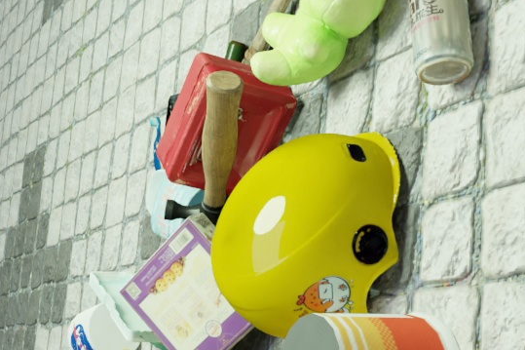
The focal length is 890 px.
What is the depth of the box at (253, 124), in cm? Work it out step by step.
Opposite edges: (246, 64), (190, 186)
Physical size ≈ 16.9 cm
Size in the image = √((246 - 190)² + (186 - 64)²) = 134 px
Depth = focal length · physical size / size in the image = 890 · 16.9 / 134 = 112.2 cm
